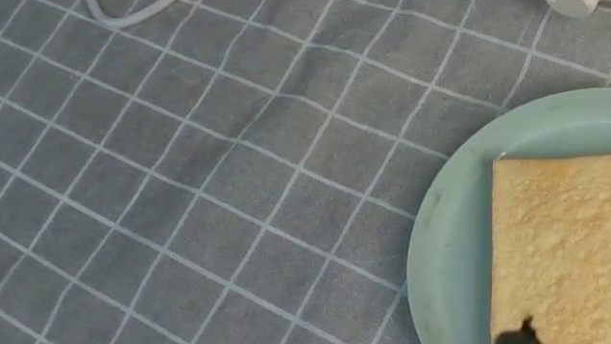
Q1. Find the depth of the point at [379, 219]. Measure in inches. Number only.
A1. 19.1

Q2. distance from camera to the point at [105, 246] in inches? Number only.
A2. 21.8

Q3. What's the spatial distance between the point at [194, 106] and the point at [105, 246] in inches? Number only.
A3. 4.1

Q4. Let me check the distance from the point at [550, 145] to the point at [302, 54]. Measure in inches. Number only.
A4. 7.1

Q5. What is the depth value of the point at [550, 145] in inches? Number only.
A5. 17.9

Q6. Estimate the camera's range to the point at [48, 20]. Measure in inches. Number only.
A6. 26.4

